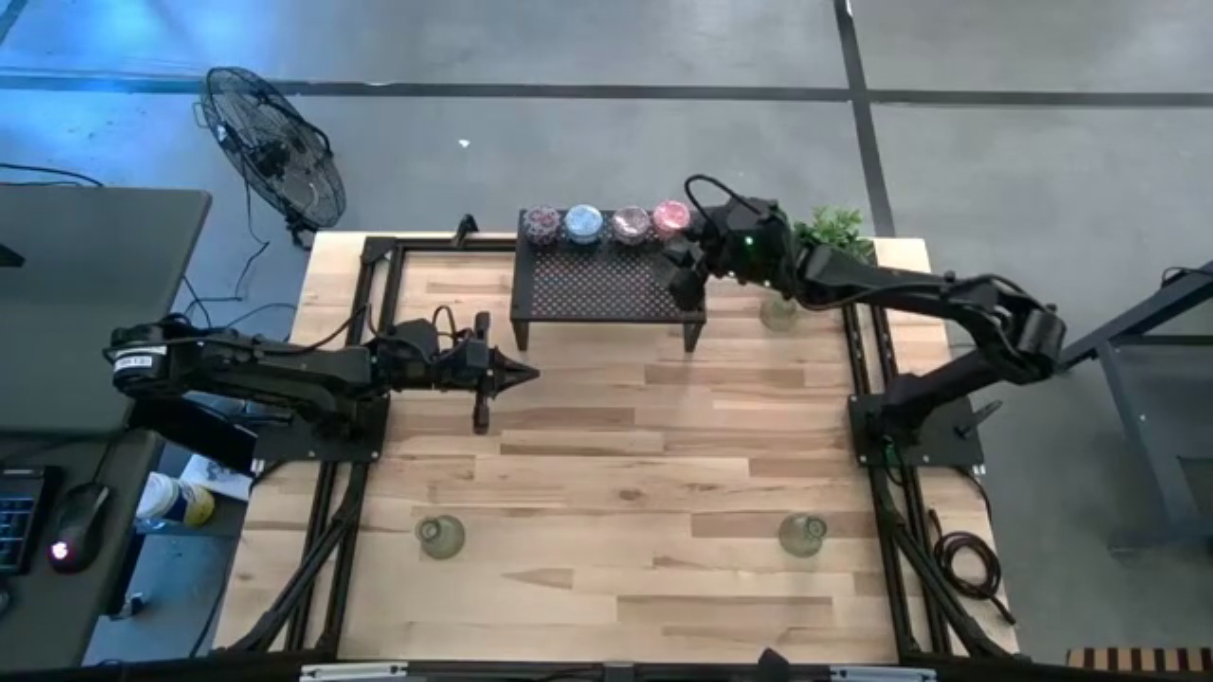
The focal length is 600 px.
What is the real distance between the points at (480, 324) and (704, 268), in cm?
34.4
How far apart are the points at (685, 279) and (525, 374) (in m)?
0.28
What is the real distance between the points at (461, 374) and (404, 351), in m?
0.09
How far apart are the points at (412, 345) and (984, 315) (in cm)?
68.8
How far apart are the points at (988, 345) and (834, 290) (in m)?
0.18
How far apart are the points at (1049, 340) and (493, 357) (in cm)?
70.6
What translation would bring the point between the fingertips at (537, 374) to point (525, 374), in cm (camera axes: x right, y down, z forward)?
-1.6, -0.1, -1.4
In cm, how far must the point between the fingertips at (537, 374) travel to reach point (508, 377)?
4.9
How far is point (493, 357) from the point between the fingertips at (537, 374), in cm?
7.2
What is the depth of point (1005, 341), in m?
0.66
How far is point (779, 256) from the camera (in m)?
0.78
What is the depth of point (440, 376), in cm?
87.2
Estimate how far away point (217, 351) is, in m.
0.71
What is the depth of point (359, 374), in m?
0.83
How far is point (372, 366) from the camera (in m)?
0.85
